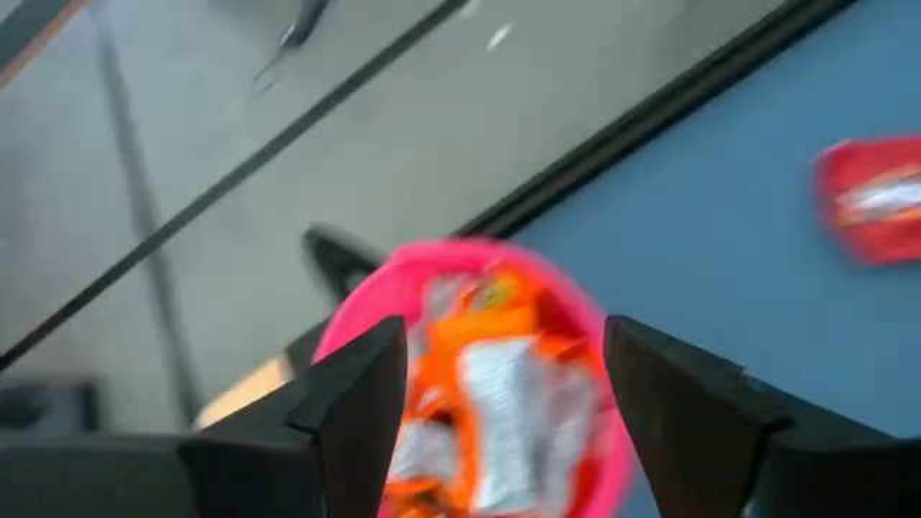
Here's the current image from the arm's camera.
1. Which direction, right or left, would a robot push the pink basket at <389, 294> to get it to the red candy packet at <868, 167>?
Right
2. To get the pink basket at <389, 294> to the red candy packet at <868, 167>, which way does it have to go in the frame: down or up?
Up
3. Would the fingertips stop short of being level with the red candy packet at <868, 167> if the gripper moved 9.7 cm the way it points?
Yes
